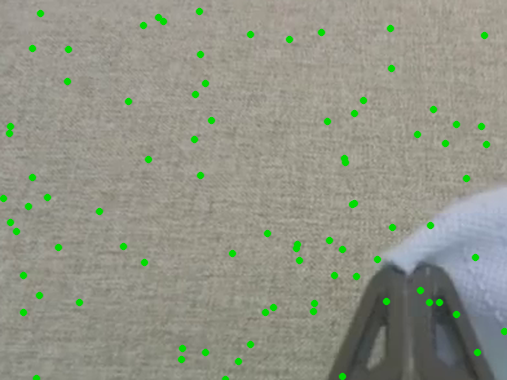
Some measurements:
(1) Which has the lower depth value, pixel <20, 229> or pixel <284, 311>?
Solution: Pixel <284, 311>
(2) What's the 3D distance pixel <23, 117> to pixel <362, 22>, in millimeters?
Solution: 111 mm
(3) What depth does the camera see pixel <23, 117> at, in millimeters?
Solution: 209 mm
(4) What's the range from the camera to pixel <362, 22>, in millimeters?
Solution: 217 mm
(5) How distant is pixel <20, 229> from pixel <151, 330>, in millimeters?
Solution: 50 mm
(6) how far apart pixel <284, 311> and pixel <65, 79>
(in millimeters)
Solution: 110 mm
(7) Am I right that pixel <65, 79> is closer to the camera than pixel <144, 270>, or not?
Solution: No
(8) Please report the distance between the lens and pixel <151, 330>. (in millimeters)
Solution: 158 mm
